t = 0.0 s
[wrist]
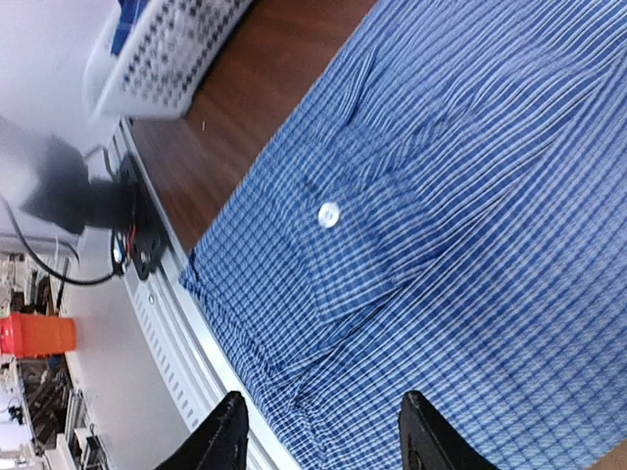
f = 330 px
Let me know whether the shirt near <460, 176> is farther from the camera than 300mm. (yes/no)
no
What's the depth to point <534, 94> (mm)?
129
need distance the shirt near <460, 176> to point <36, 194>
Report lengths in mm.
364
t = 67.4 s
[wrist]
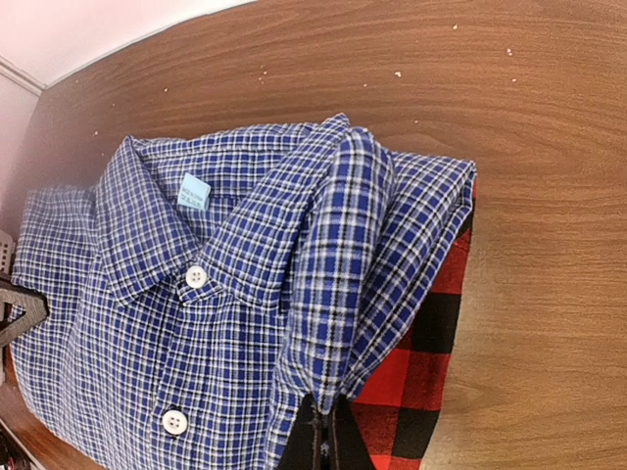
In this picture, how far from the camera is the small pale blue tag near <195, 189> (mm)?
186
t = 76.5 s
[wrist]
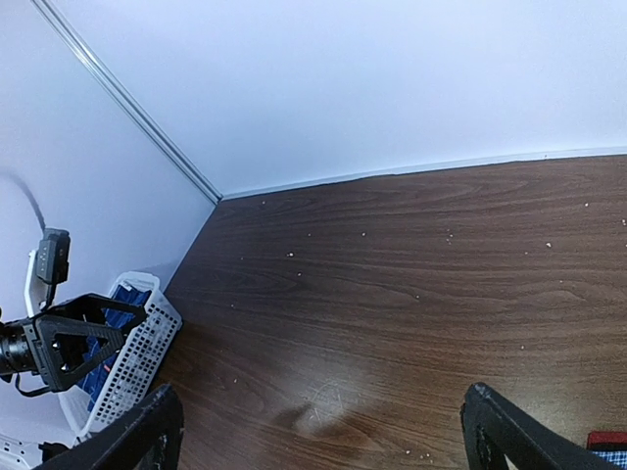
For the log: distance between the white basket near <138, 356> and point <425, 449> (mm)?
495
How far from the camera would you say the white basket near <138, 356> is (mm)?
514
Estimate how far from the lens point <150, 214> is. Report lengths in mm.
791
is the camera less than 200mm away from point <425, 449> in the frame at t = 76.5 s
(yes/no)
no
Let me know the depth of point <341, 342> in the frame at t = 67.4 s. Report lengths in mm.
90
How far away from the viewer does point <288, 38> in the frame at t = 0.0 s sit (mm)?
257
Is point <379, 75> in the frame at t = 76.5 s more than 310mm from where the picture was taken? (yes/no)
yes
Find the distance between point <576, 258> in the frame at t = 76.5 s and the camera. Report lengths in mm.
309
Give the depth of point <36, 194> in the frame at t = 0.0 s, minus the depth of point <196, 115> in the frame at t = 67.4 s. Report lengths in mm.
-83
